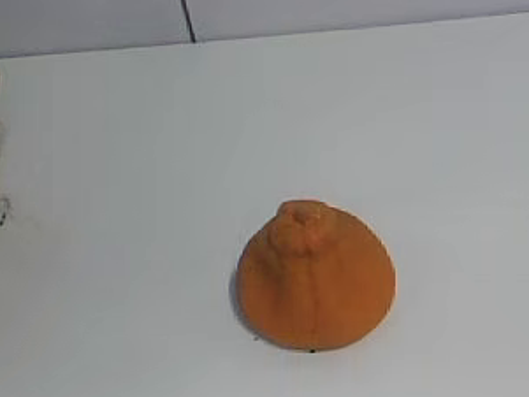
The span of the orange from edge to edge is 92 millimeters.
In this image, the depth of the orange is roughly 499 millimeters.
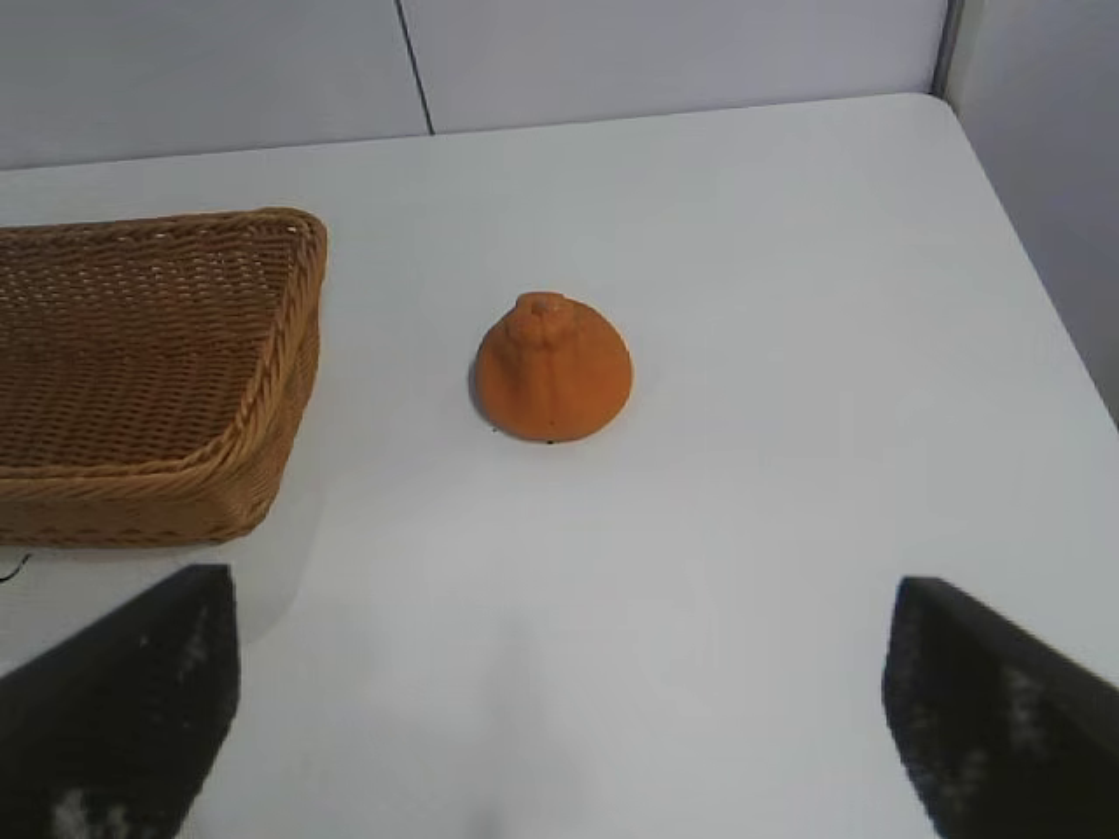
In this image, the depth of the basket is roughly 578 millimeters.
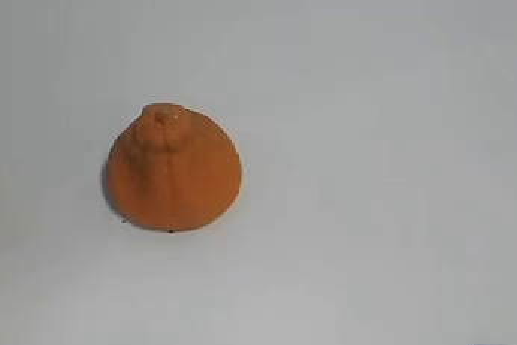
In this image, the depth of the orange is roughly 498 millimeters.
